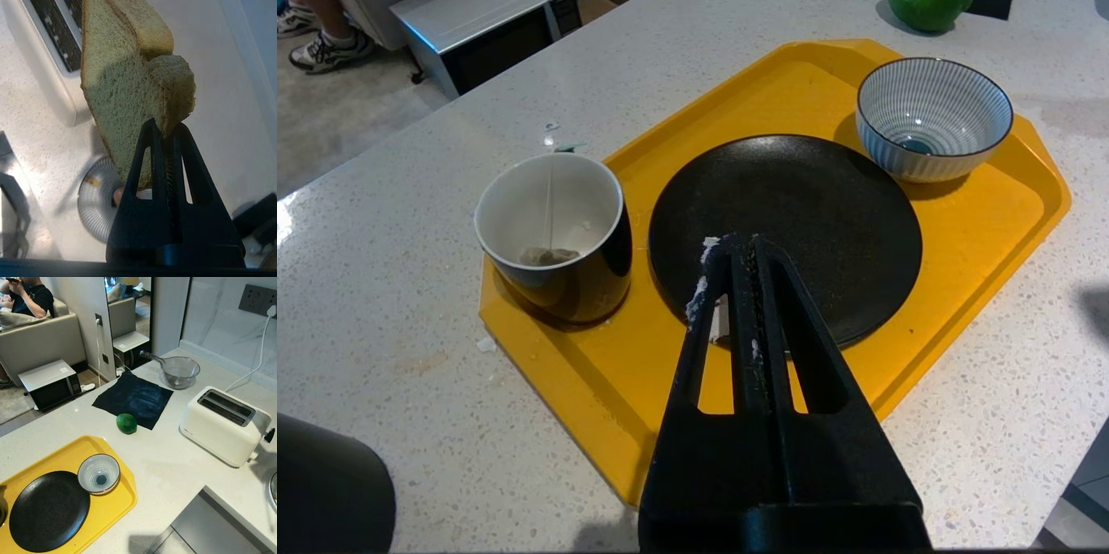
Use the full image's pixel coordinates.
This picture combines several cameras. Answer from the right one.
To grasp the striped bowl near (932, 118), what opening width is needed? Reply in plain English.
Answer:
Best guess: 0.118 meters.
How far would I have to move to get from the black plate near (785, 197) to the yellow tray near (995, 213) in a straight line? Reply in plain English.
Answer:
Around 0.169 meters, point to point.
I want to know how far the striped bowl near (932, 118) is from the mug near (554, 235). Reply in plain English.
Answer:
Straight line: 0.333 meters.
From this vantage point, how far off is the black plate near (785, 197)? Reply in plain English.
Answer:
Somewhere near 0.429 meters.
